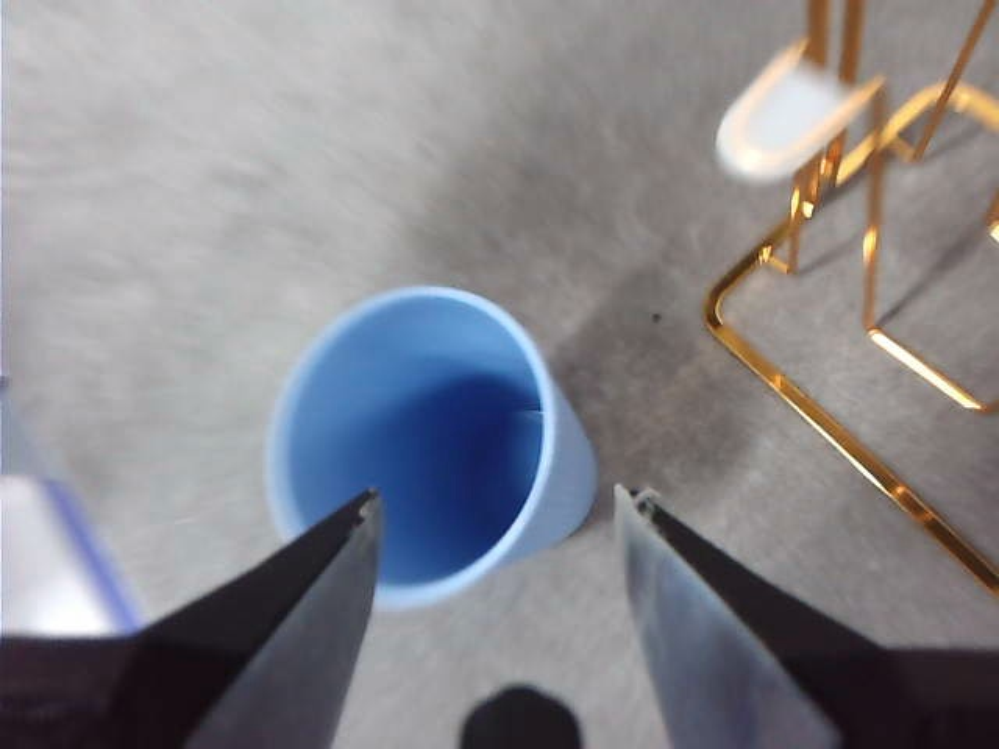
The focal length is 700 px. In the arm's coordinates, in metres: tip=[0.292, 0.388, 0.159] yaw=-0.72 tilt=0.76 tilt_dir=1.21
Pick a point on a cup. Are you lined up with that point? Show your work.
Cup: pixel (425, 398)
Where the gripper would land if lowered vertically: (626, 558)
Offset right in the image ~ -0.060 m
Offset up in the image ~ 0.051 m
Image right, in the arm's axes = (cos(yaw), sin(yaw)) = (cos(-0.72), sin(-0.72)) = (0.752, -0.659)
Image up, in the arm's axes = (-sin(yaw), cos(yaw)) = (0.659, 0.752)
Move = offset right * image right + offset up * image up = -0.060 * (0.752, -0.659) + 0.051 * (0.659, 0.752) = (-0.012, 0.078) m
New position = tip + move = (0.292, 0.388) + (-0.012, 0.078) = (0.280, 0.466) m
Distance to move = sqrt((-0.012)**2 + 0.078**2) = 0.079 m
Lined up (within 0.02 m)? 0.079 >= 0.02, so no
